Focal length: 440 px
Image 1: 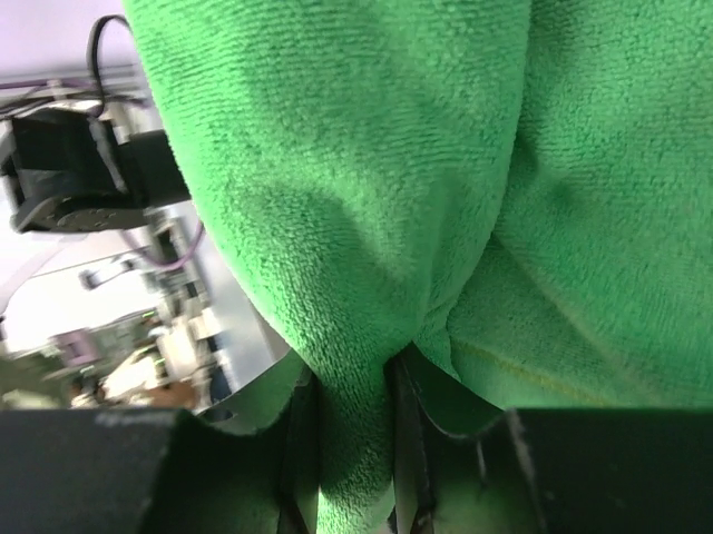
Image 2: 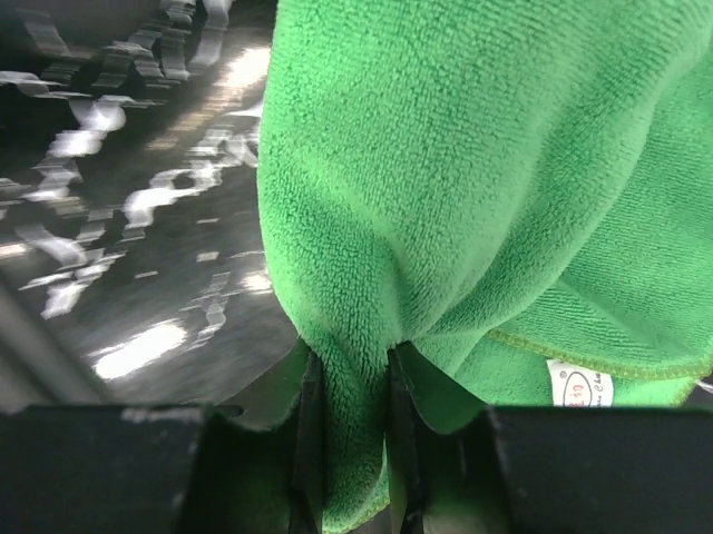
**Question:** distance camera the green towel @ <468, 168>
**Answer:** 4.2 inches

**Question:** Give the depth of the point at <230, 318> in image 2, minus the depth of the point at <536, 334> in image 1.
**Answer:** 3.1 inches

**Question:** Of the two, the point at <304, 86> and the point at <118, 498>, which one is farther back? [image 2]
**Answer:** the point at <304, 86>

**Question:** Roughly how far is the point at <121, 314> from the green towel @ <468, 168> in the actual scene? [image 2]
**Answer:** 6.6 inches

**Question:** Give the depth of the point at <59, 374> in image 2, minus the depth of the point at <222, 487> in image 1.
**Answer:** 6.5 inches

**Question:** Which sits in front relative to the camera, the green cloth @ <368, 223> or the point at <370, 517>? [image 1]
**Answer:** the green cloth @ <368, 223>

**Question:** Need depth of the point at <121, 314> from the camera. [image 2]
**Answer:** 7.7 inches

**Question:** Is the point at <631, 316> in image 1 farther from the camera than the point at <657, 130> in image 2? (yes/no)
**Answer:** no

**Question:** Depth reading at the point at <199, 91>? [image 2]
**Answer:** 6.2 inches

